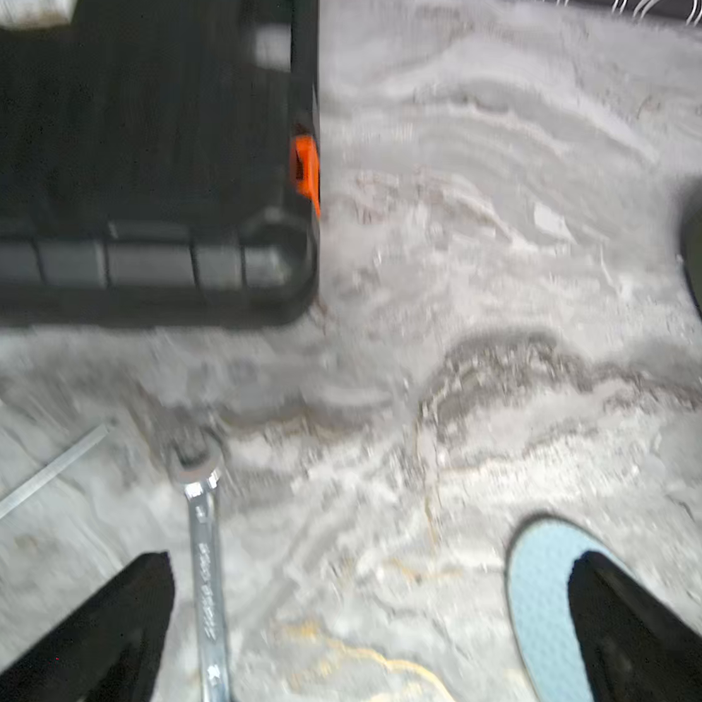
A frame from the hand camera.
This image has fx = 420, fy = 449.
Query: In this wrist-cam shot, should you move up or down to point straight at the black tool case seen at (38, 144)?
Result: up
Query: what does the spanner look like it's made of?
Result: shiny silver metal
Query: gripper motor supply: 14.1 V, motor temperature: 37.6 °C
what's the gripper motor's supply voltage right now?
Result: the gripper motor supply is at 14.1 V.
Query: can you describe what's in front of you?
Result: i'm looking down at a grey and white marbled surface with a few gold veins. there's a big black case with an orange latch at the top left, a silver wrench and a thin pale rod below it, and a light-blue rounded flat thing at the lower right. dark gripper fingers show at the bottom corners, and bits of other dark objects peek in along the top and right edges.
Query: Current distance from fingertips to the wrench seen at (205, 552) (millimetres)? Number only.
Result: 166
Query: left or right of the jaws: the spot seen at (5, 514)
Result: left
